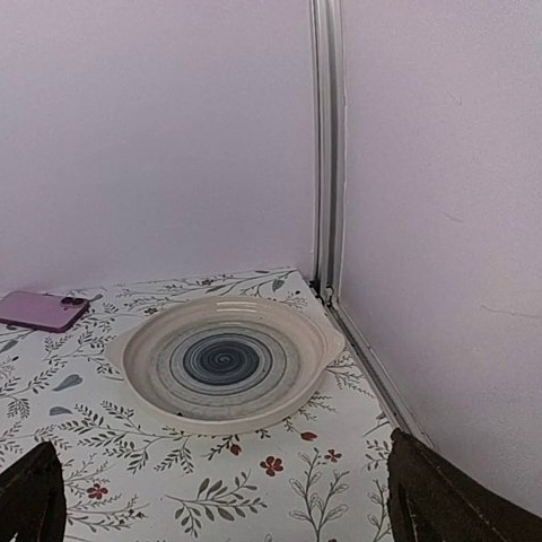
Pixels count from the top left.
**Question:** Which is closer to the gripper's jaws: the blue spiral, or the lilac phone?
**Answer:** blue spiral

